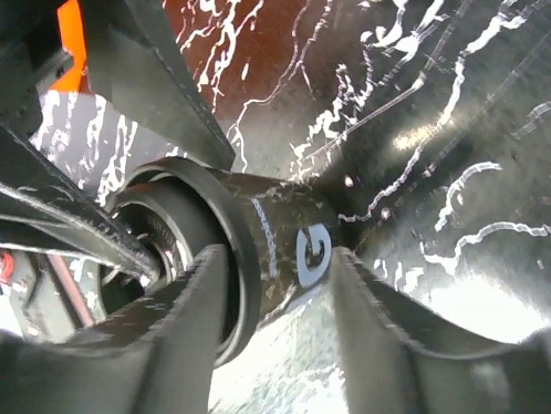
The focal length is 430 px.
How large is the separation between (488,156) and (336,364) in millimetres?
139

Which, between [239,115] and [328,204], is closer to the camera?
[328,204]

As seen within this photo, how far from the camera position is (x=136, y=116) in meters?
0.205

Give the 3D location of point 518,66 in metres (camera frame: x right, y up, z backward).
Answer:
(0.102, 0.059, -0.178)

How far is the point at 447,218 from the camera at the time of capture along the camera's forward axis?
201 mm

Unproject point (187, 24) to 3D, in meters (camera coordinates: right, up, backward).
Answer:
(-0.063, 0.131, -0.309)

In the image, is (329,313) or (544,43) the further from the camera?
(329,313)

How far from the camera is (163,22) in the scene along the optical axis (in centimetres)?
16.8

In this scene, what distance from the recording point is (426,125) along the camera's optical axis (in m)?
0.205

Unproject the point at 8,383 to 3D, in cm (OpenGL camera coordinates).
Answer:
(-2.4, -1.6, -4.0)

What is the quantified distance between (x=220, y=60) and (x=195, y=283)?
0.218 meters

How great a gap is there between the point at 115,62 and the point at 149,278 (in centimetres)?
9.2

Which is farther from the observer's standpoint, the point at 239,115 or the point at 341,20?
the point at 239,115

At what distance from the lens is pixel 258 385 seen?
0.289 meters

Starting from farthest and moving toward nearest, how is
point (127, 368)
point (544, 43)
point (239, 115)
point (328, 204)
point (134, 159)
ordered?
point (134, 159), point (239, 115), point (328, 204), point (544, 43), point (127, 368)

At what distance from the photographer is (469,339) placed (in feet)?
0.236

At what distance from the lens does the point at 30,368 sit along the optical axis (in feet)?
0.139

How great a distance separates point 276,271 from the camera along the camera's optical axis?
0.178 m

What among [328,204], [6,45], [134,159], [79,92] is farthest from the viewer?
[79,92]

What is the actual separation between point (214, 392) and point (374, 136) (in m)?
0.219

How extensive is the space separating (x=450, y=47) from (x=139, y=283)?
0.176m

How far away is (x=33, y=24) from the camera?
152 millimetres

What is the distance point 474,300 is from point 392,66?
11.8 cm
